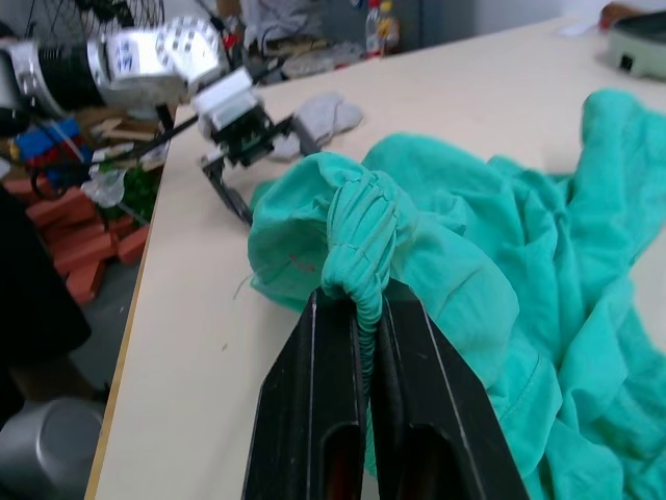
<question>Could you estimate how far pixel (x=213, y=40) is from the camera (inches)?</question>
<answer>Somewhere near 13.3 inches.</answer>
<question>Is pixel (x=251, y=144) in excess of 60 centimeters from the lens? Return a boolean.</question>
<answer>False</answer>
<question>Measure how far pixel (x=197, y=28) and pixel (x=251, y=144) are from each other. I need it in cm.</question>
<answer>Approximately 10.3 centimeters.</answer>
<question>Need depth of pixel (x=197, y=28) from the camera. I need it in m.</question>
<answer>Approximately 0.335 meters.</answer>
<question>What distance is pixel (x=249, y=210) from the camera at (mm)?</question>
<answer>359 millimeters, roughly.</answer>
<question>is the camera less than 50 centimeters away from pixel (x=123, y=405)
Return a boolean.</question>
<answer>True</answer>
